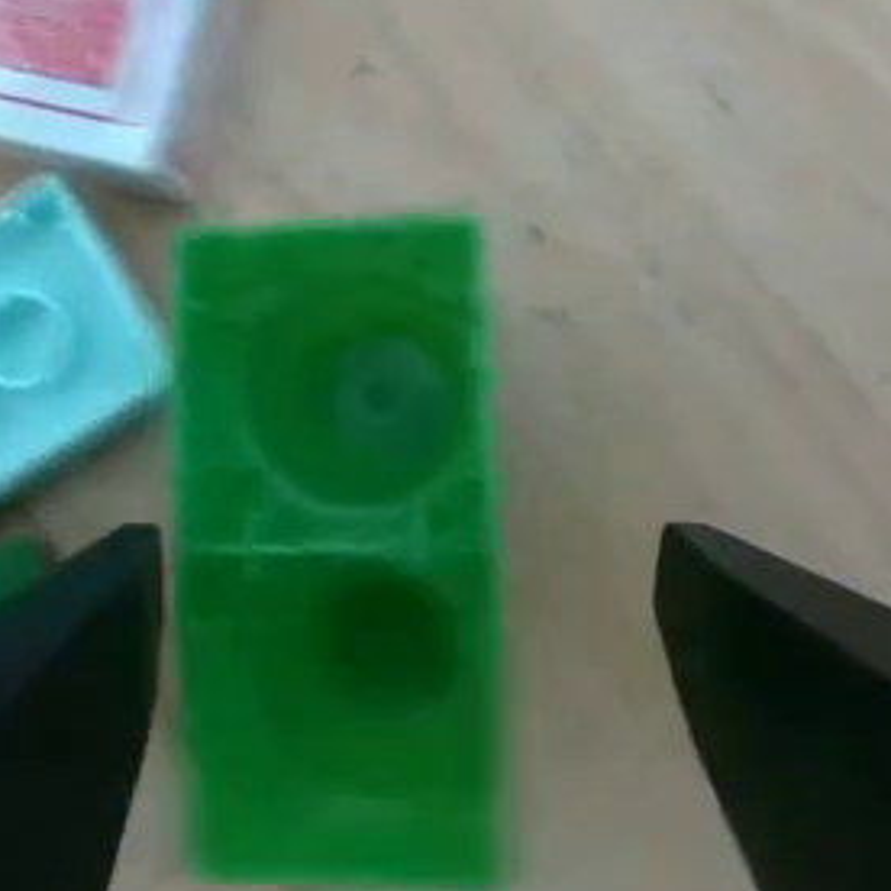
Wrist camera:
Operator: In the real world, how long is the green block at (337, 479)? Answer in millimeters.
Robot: It's 63 millimeters long.
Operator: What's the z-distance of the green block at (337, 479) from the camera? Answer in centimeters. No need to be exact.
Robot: 10 centimeters from the camera.
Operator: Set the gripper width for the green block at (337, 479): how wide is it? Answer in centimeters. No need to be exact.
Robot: Best guess: 3 centimeters.
